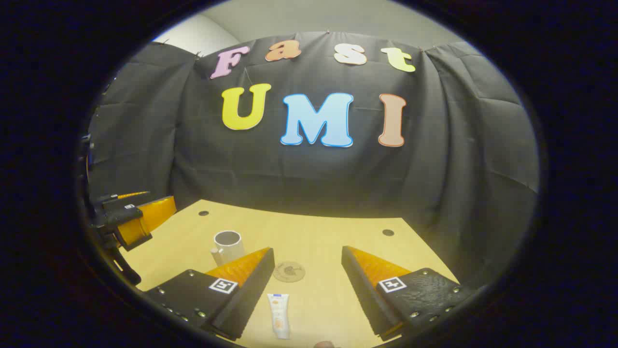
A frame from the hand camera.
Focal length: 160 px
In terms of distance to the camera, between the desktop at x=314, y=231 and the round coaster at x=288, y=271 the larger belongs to the desktop.
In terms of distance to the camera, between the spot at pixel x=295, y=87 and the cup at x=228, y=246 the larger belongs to the spot at pixel x=295, y=87.
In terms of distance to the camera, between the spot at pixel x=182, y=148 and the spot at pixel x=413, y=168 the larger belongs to the spot at pixel x=182, y=148.
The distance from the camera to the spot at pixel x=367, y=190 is 743 millimetres.
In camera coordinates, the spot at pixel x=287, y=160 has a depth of 760 millimetres.
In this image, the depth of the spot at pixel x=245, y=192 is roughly 817 millimetres.
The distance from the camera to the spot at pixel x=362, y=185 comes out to 740 millimetres.
